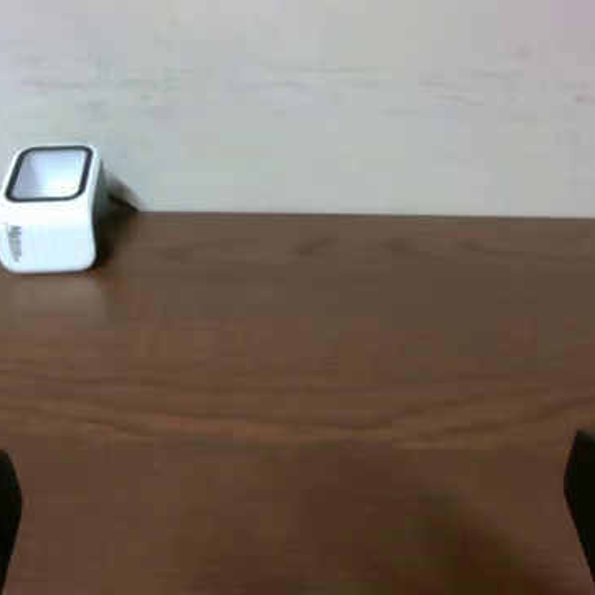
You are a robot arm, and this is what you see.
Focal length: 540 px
* **depth to the white barcode scanner (centimetres):** 46.8
* **the white barcode scanner left/right of gripper:** left
